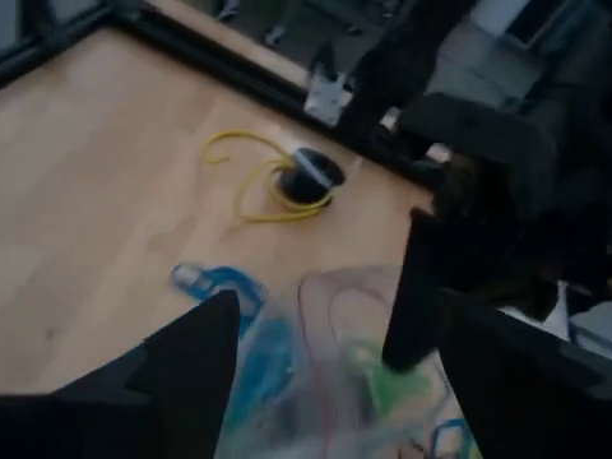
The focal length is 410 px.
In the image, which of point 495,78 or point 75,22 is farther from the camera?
point 495,78

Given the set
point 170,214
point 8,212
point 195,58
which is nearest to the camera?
point 8,212

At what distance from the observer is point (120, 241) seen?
0.33 meters

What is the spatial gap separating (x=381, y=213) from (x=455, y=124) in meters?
0.40

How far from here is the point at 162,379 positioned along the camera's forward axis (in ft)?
0.20

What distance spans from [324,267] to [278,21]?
2729 mm

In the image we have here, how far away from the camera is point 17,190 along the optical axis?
0.32 m

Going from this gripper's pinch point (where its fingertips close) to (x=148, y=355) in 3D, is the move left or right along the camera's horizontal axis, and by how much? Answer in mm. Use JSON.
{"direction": "left", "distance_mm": 36}

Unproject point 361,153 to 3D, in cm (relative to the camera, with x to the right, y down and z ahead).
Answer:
(8.1, -11.1, 60.9)

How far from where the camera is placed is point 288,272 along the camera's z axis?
39.6 centimetres

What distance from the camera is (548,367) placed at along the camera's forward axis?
0.07 metres

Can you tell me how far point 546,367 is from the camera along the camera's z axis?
6.6 cm

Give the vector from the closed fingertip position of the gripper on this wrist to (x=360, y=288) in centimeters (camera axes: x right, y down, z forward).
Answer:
(4.6, 4.1, 31.5)

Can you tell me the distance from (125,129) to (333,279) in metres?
0.26

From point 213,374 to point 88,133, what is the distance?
38.2cm

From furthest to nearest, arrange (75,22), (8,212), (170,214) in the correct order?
(75,22), (170,214), (8,212)

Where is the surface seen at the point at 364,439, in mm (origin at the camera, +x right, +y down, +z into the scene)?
(44, 160, 312)

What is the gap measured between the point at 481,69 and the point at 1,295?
4.79 metres

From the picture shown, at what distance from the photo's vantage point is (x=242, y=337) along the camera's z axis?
12.50 inches

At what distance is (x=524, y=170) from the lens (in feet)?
0.41

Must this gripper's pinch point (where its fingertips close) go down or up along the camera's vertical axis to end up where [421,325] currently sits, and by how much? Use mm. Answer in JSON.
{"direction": "down", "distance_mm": 26}

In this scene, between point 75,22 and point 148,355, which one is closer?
point 148,355

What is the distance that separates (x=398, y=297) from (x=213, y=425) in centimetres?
13.6

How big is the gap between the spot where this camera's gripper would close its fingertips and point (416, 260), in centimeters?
10.5

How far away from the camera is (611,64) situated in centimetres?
18.9

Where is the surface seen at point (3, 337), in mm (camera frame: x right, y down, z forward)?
(-187, 66, 250)
